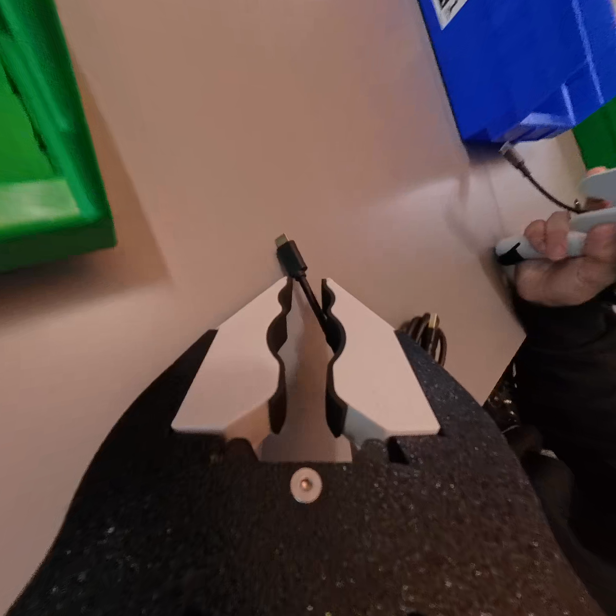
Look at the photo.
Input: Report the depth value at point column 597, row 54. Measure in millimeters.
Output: 317 millimeters
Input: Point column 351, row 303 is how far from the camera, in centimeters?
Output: 11.2 centimeters
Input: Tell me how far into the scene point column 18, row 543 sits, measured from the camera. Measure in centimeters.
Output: 9.4 centimeters
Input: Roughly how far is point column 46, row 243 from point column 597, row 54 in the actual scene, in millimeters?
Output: 575 millimeters
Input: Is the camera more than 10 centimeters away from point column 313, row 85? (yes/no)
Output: yes
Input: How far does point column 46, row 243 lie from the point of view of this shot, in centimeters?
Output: 7.8 centimeters
